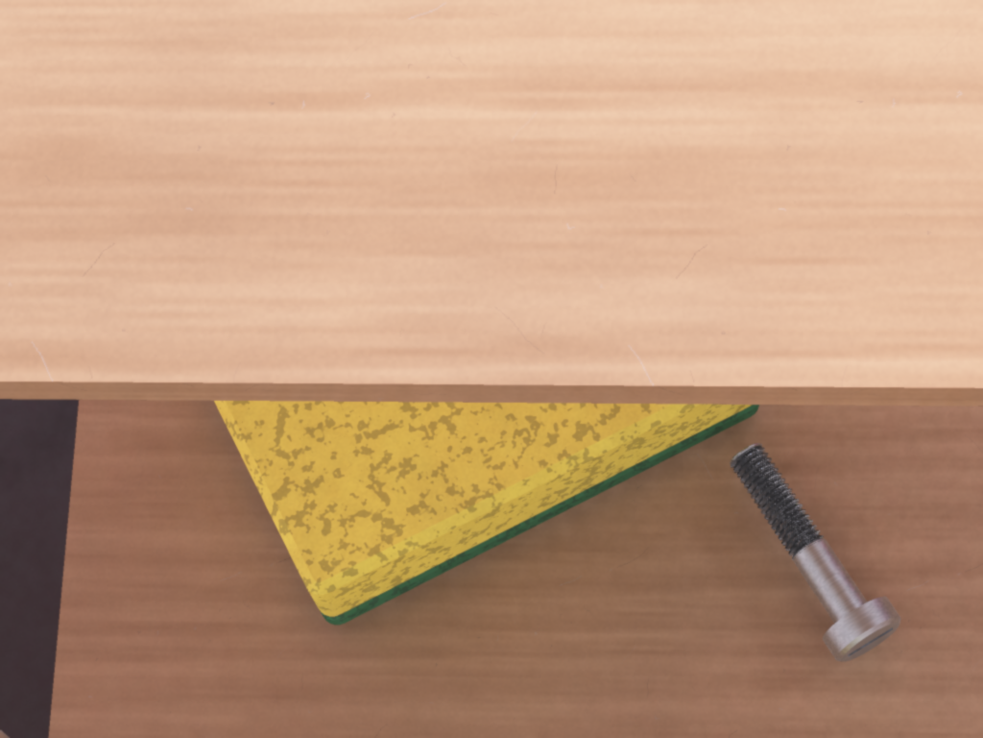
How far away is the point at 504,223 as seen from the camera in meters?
0.343

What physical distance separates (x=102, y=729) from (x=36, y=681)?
0.287 m

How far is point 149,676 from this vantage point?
597 millimetres

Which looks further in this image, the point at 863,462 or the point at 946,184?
the point at 863,462

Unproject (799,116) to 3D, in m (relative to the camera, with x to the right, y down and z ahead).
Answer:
(0.036, -0.029, 0.344)

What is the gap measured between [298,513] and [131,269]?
9.28 inches

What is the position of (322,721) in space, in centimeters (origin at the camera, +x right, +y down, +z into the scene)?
(-3.4, 7.1, 59.0)

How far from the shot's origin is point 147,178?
1.145ft

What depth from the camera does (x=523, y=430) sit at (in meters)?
0.579

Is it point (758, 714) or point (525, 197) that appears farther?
point (758, 714)

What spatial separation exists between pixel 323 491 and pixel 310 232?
0.779 ft

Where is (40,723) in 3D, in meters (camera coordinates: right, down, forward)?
(-0.133, 0.105, 0.870)

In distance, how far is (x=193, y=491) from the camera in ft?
1.998

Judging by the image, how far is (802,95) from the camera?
34.5 cm

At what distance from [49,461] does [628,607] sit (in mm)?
346

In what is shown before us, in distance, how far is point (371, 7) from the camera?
354 millimetres

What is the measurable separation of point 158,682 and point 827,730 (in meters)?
0.135

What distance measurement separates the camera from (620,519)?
1.964ft

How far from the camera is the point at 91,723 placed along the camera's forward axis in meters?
0.595

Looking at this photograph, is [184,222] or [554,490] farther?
[554,490]

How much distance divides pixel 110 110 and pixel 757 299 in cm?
8.1
